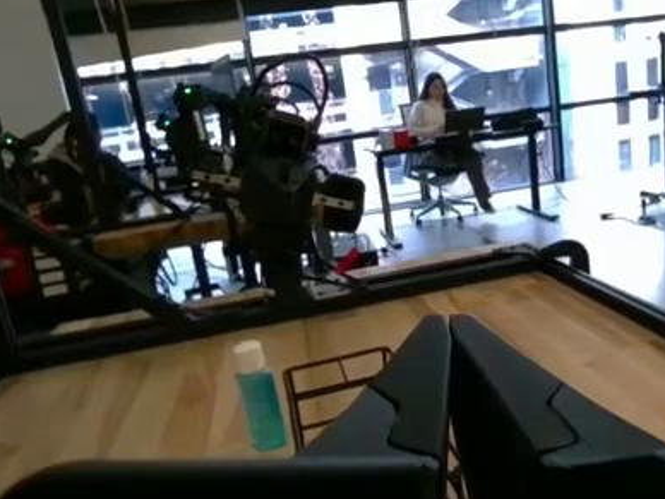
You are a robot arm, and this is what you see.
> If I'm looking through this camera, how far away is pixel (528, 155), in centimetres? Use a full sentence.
The distance between the lens and pixel (528, 155) is 418.4 centimetres.
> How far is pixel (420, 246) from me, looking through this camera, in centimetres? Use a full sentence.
In camera coordinates, pixel (420, 246) has a depth of 361.5 centimetres.
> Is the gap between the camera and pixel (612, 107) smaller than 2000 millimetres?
no
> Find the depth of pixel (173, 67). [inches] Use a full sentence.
In camera coordinates, pixel (173, 67) has a depth of 169.9 inches.
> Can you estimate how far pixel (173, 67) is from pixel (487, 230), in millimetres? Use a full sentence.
From pixel (487, 230) to pixel (173, 67) it is 2611 millimetres.
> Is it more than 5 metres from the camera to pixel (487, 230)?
no
